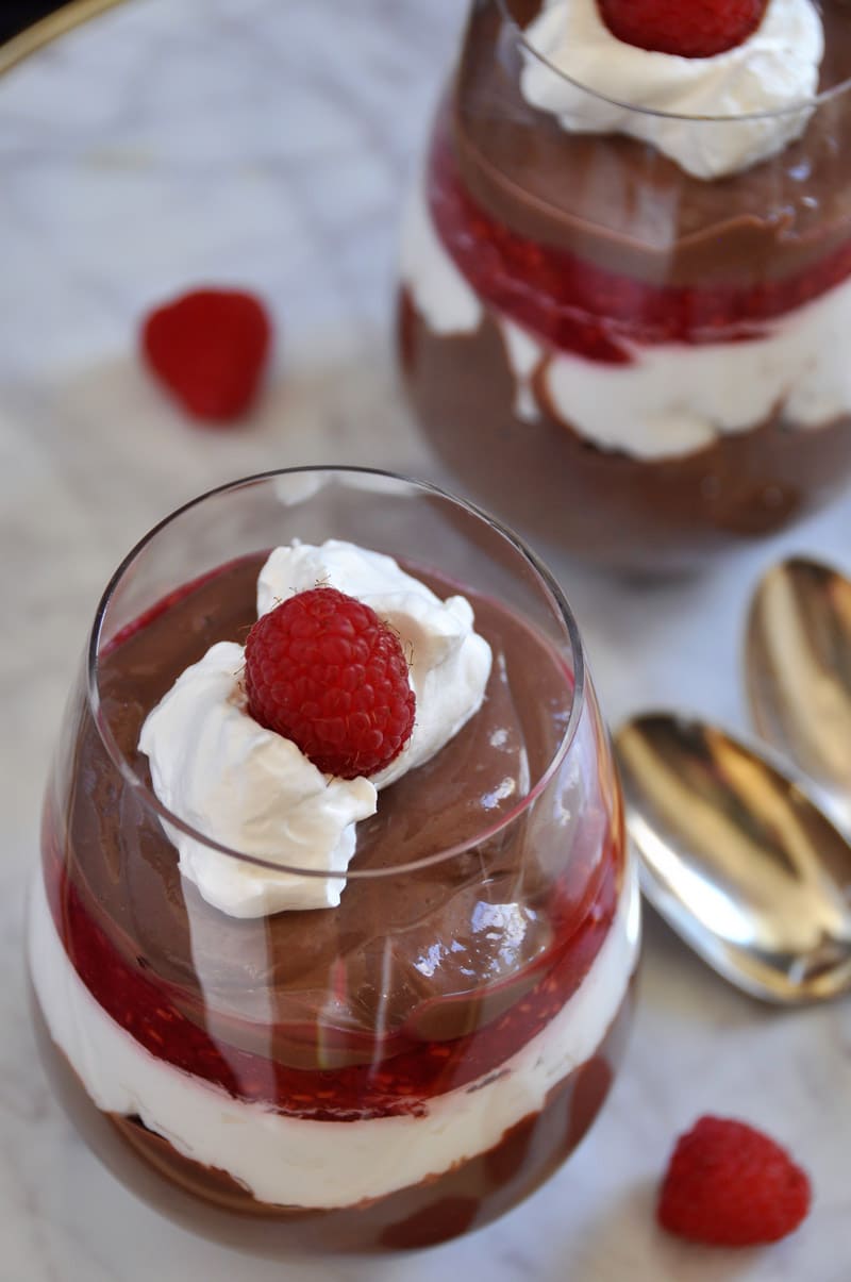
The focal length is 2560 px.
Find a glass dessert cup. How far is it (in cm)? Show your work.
Pixel: (368, 987)
Opposite edges: (330, 1250), (349, 475)
Size in the image = sqrt((349 - 330)**2 + (1250 - 475)**2) = 775 px
Actual size ~ 10.4 cm
Distance = focal length * actual size / size in the image = 2560 * 10.4 / 775 = 34.4 cm
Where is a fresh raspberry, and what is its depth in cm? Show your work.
Pixel: (330, 682)
Opposite edges: (279, 605), (388, 764)
Size in the image = sqrt((388 - 279)**2 + (764 - 605)**2) = 193 px
Actual size ~ 2.5 cm
Distance = focal length * actual size / size in the image = 2560 * 2.5 / 193 = 33.2 cm
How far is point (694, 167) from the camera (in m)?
0.407
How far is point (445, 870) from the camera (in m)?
0.323
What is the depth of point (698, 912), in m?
0.430
